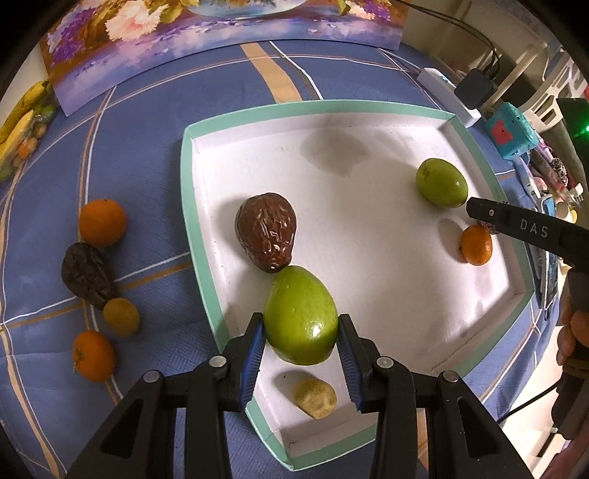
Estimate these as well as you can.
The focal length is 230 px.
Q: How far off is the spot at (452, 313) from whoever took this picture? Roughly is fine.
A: 0.15m from the camera.
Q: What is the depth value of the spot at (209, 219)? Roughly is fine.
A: Looks like 0.14m.
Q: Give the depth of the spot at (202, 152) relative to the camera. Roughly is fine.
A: Its depth is about 0.15m.
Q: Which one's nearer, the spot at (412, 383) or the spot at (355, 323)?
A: The spot at (412, 383) is the nearer one.
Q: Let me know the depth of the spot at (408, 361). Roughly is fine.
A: Roughly 0.13m.
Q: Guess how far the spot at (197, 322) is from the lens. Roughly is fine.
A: I'd estimate 0.12m.
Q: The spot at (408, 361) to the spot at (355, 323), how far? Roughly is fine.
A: That's roughly 0.05m.
